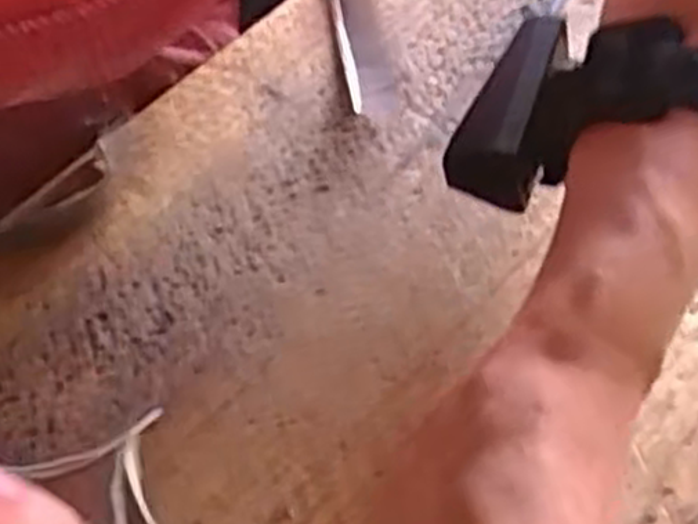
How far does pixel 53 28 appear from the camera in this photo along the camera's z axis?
295 mm

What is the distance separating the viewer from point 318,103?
0.44 meters

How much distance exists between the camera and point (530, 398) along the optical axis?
29.6 centimetres

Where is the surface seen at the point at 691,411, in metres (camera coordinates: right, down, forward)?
(0.124, 0.054, 0.382)

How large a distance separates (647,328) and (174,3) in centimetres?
16.5

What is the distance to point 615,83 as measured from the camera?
1.073 ft

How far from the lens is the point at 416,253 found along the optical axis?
1.330 ft

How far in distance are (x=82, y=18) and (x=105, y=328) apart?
0.426ft

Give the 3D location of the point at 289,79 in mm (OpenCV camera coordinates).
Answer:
(-24, -76, 439)

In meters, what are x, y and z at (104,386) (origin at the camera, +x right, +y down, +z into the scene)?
(-0.086, 0.043, 0.376)

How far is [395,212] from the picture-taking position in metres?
0.41

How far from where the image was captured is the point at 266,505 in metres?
0.36

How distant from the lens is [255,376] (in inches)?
14.96

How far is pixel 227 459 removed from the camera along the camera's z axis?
367 millimetres

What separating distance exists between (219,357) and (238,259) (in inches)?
1.58
